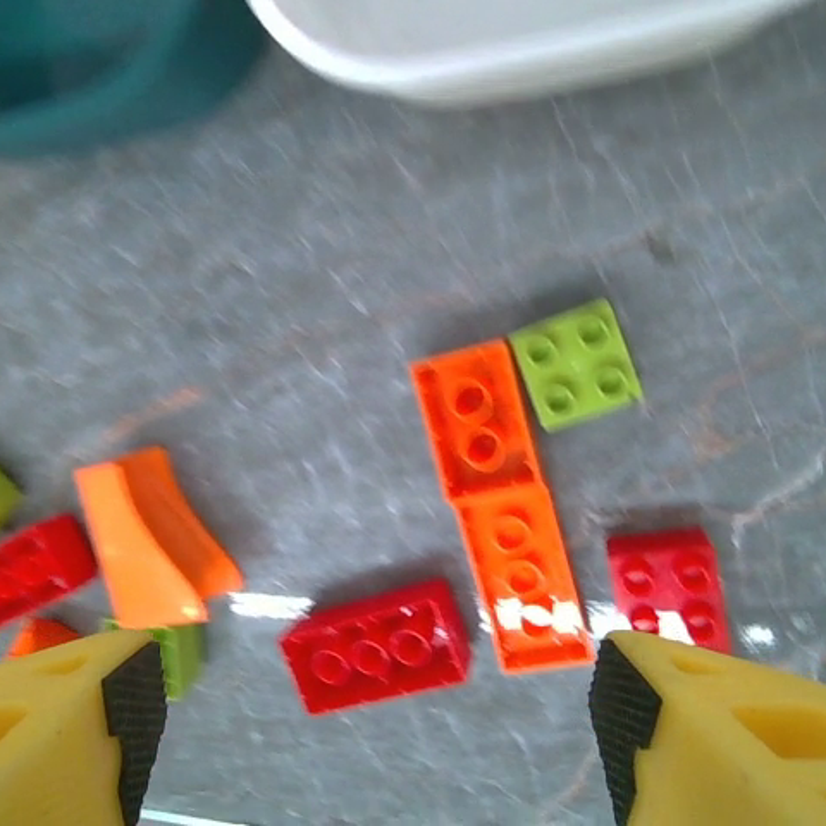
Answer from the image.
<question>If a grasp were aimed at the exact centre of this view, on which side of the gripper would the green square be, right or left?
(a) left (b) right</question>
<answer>b</answer>
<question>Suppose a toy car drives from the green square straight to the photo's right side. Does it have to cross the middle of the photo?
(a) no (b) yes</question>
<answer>a</answer>
